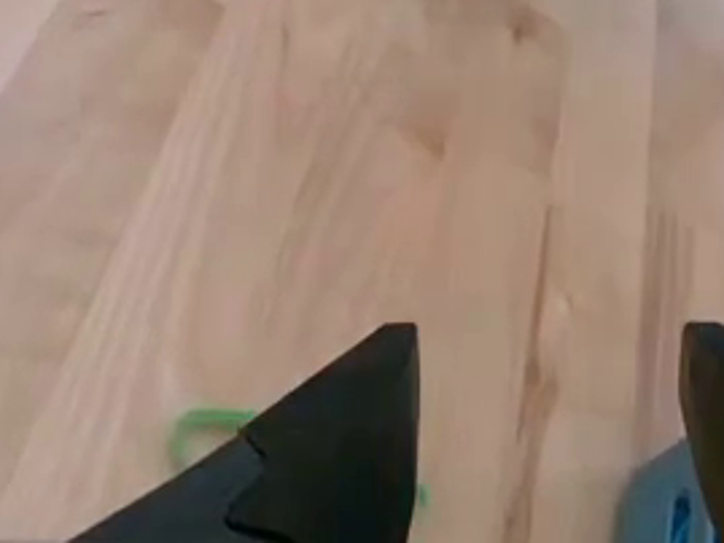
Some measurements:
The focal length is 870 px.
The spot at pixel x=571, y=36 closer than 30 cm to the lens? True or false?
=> False
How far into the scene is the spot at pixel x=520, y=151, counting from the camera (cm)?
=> 34.4 cm
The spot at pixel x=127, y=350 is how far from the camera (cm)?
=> 25.5 cm
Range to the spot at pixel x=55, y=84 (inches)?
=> 11.0 in
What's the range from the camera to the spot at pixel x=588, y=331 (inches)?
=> 12.6 in
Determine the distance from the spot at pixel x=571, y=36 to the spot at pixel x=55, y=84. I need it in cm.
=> 22.2 cm
